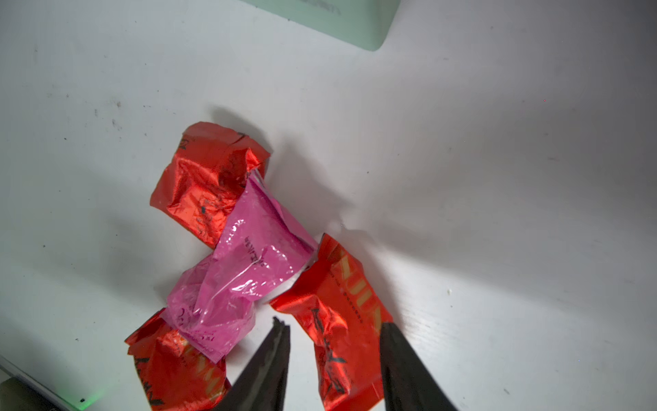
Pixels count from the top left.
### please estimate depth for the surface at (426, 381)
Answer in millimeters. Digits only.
64

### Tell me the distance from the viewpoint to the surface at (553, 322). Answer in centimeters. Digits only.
12.3

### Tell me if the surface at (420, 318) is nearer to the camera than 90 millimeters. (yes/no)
no

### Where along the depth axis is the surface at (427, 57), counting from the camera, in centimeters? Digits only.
12.2

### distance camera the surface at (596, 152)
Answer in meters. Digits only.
0.110

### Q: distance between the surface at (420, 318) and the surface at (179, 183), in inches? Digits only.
6.5

